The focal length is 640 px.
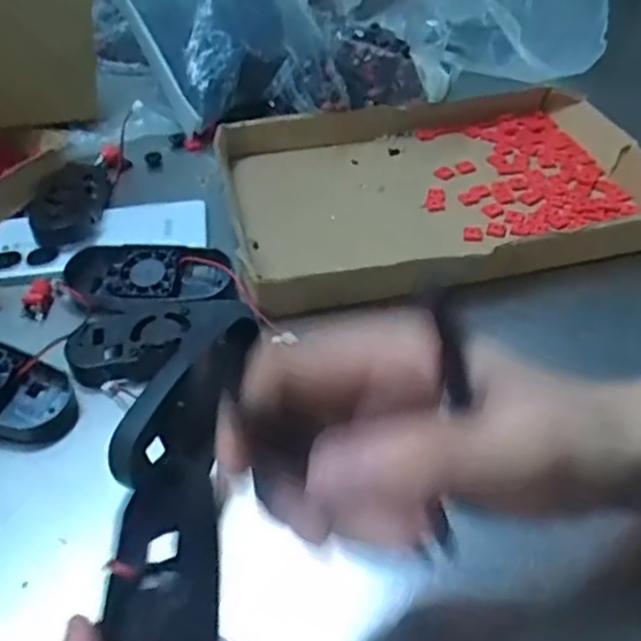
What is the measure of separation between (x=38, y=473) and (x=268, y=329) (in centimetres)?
15.7

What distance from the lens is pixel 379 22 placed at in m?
0.71

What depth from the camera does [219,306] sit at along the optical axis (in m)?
0.41

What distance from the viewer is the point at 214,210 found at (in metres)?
0.51

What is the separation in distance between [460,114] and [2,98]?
0.95m

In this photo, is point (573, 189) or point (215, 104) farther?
point (215, 104)

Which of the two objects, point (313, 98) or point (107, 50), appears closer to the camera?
point (313, 98)

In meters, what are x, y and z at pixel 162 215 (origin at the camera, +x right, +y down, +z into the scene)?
(-0.124, -0.082, 0.509)

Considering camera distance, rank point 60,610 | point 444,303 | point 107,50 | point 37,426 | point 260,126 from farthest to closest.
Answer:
1. point 107,50
2. point 260,126
3. point 444,303
4. point 37,426
5. point 60,610

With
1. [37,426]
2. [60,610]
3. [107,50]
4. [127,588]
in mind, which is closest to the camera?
[127,588]

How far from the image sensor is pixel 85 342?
0.40 m

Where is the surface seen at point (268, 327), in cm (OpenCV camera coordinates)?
(-3.3, 0.5, 41.3)

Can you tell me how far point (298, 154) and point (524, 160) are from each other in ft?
0.64

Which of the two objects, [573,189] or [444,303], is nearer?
[444,303]

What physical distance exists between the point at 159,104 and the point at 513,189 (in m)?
0.35

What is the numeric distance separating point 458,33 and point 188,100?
0.28 meters

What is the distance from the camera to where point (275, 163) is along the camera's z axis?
56.4 cm

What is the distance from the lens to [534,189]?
20.31 inches

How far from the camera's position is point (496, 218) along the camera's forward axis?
489 mm

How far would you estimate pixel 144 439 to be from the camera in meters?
0.33

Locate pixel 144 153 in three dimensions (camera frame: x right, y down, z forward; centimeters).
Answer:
(-16.1, -15.2, 59.3)

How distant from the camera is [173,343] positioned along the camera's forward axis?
0.39 meters

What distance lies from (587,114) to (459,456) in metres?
0.49
